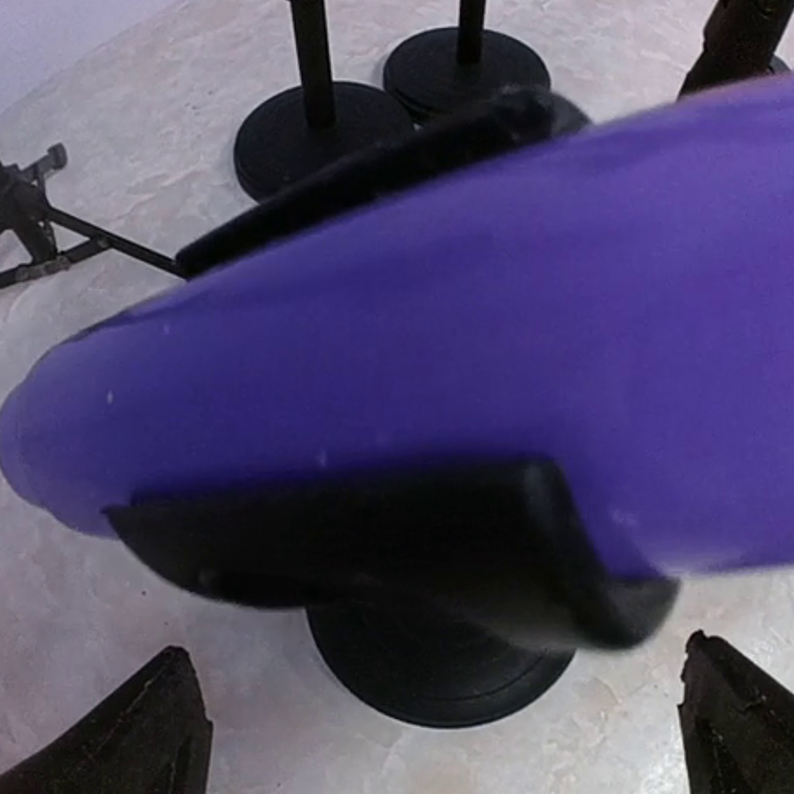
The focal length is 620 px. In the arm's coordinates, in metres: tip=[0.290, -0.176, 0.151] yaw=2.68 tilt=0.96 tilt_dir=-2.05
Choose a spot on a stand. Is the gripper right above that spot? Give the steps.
Stand: at (9, 197)
Going straight down, the gripper lands at: (434, 685)
Gap right in the image ≈ -0.200 m
Gap up in the image ≈ 0.192 m
Image right, in the arm's axes = (cos(yaw), sin(yaw)) = (cos(2.68), sin(2.68)) = (-0.895, 0.445)
Image up, in the arm's axes = (-sin(yaw), cos(yaw)) = (-0.445, -0.895)
Move = gap right × image right + gap up × image up = -0.200 × (-0.895, 0.445) + 0.192 × (-0.445, -0.895) = (0.094, -0.261) m
Goal = tip + move = (0.290, -0.176) + (0.094, -0.261) = (0.384, -0.437) m
Length of the move = √(0.094² + (-0.261)²) = 0.277 m
Lined up (within 0.02 m)? 0.277 ≥ 0.02, so no
